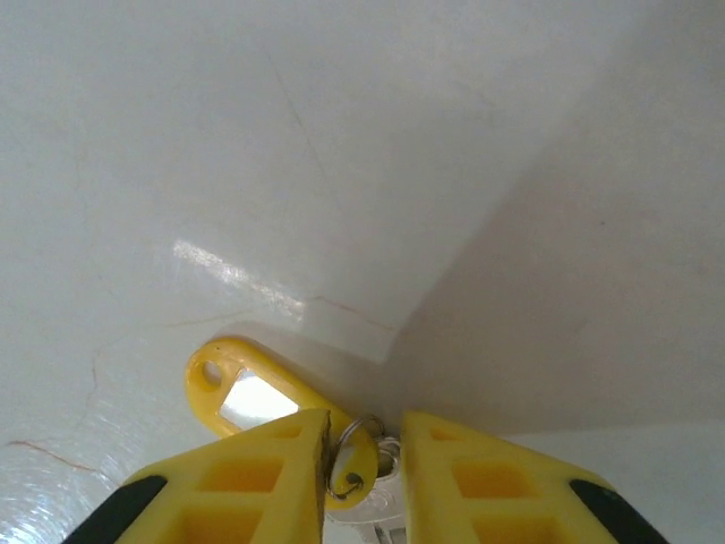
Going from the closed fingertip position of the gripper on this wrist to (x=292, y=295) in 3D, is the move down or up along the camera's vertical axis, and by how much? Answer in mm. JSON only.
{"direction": "up", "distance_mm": 29}

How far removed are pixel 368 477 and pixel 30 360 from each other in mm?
92

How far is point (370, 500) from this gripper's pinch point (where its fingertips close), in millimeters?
18

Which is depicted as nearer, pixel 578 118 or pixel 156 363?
pixel 578 118

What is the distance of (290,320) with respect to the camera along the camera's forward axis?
9.6 centimetres

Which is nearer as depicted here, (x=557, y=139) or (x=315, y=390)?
(x=557, y=139)

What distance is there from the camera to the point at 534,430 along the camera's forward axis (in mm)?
90

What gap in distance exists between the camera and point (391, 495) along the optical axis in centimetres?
9.8

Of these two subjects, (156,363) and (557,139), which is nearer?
(557,139)

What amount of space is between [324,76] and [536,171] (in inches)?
1.66

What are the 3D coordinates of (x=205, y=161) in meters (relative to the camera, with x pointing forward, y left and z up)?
(0.091, 0.032, 0.023)

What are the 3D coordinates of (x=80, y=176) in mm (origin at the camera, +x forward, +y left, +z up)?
(98, 62, 21)

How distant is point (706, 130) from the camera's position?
0.236 feet

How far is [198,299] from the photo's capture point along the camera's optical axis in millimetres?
99

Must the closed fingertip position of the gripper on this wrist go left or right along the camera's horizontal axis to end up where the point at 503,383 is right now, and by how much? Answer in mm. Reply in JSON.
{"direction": "right", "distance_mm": 27}

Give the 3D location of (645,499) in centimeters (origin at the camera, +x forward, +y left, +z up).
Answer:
(8.9, -5.7, -4.6)

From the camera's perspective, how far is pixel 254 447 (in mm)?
74

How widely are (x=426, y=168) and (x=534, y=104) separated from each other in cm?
2.1

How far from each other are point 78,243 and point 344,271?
6.4cm

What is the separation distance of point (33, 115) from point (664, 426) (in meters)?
0.146

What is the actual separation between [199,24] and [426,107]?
4.6 cm

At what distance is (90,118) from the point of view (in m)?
0.094

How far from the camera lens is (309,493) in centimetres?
6.5

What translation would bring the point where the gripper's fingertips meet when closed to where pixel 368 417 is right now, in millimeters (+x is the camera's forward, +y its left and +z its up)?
(2, 0, 2)

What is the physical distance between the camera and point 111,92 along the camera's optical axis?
92mm
